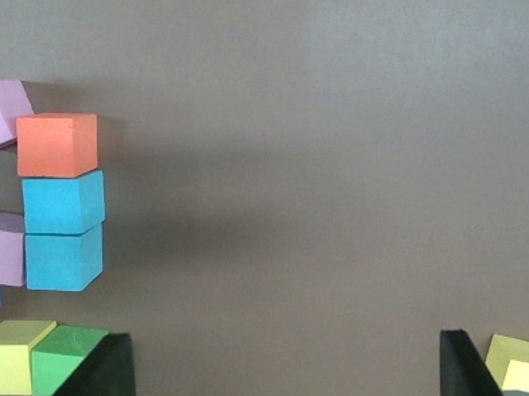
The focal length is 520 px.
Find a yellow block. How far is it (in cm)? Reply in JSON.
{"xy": [3, 350], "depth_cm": 56.7}
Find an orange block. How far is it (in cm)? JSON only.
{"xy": [57, 142], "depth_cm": 53.5}
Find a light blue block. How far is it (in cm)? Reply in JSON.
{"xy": [66, 208], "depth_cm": 54.7}
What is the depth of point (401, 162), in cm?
59.4
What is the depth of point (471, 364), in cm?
12.6
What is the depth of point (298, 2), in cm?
57.1
